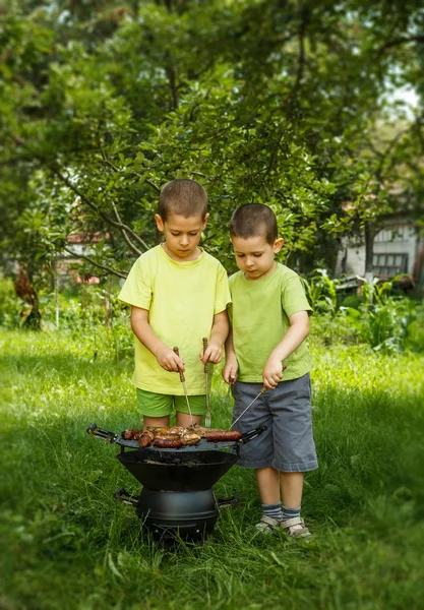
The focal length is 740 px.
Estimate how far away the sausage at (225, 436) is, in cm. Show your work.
Endpoints: (204, 436), (241, 436)
Real size ≈ 12.7 cm
Size in pixels = 241 - 204 = 37 px
Distance from the camera = focal length × real size / size in pixels = 740 × 12.7 / 37 = 254.0 cm
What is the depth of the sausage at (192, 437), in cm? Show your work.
Endpoints: (180, 438), (201, 438)
Real size ≈ 7.0 cm
Size in pixels = 201 - 180 = 21 px
Distance from the camera = focal length × real size / size in pixels = 740 × 7.0 / 21 = 246.7 cm
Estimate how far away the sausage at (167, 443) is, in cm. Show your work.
Endpoints: (152, 443), (182, 443)
Real size ≈ 10.0 cm
Size in pixels = 182 - 152 = 30 px
Distance from the camera = focal length × real size / size in pixels = 740 × 10.0 / 30 = 246.7 cm
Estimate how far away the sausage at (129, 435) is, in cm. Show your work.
Endpoints: (121, 434), (140, 432)
Real size ≈ 6.8 cm
Size in pixels = √((140 - 121)² + (434 - 432)²) = 19 px
Distance from the camera = focal length × real size / size in pixels = 740 × 6.8 / 19 = 264.8 cm
